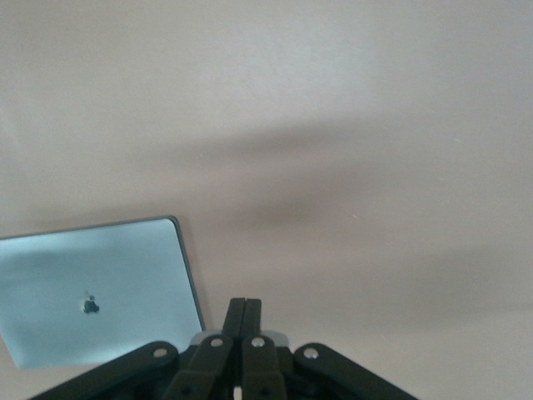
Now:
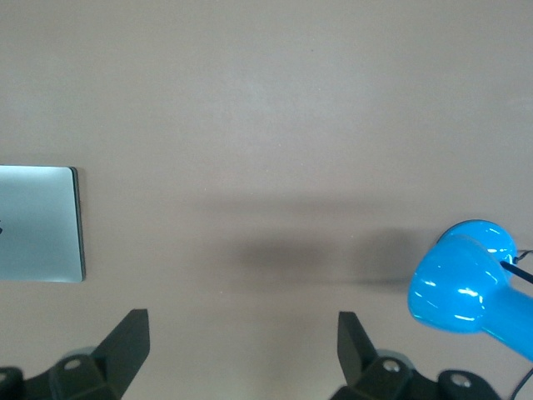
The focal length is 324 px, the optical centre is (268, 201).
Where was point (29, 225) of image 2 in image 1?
[130, 296]
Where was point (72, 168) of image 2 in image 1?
[172, 219]
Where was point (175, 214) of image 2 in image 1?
[316, 254]
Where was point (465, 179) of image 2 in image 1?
out of view
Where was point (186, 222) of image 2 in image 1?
[331, 261]
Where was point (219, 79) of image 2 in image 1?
[364, 60]
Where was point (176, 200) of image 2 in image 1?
[317, 236]
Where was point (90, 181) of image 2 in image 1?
[197, 230]
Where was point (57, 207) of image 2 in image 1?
[160, 269]
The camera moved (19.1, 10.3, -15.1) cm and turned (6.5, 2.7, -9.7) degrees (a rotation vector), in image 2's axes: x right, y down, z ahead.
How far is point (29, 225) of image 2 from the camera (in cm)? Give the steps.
In image 1: (130, 296)
Lens distortion: small
With the camera's turn undone = (130, 296) rotated by (-6.5, -2.7, 9.7) degrees = (88, 312)
Parallax in y = 312 - 225 = 87 px
Pixels from centre = 312 - 201 = 111 px
Depth = (focal length * move down - pixels from centre * move ahead) / parallax = (324 * 10.3 - 111 * (-15.1)) / 87 = (3337.2 - (-1676.1)) / 87 = 5013.3 / 87 = 57.6 cm
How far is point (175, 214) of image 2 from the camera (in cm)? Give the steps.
In image 1: (316, 254)
Lens distortion: small
With the camera's turn undone = (316, 254) rotated by (-6.5, -2.7, 9.7) degrees = (289, 298)
Parallax in x = 289 - 175 = 114 px
Pixels from centre = 289 - 268 = 21 px
Depth = (focal length * move right - pixels from centre * move ahead) / parallax = (324 * 19.1 - 21 * (-15.1)) / 114 = (6188.4 - (-317.1)) / 114 = 6505.5 / 114 = 57.1 cm
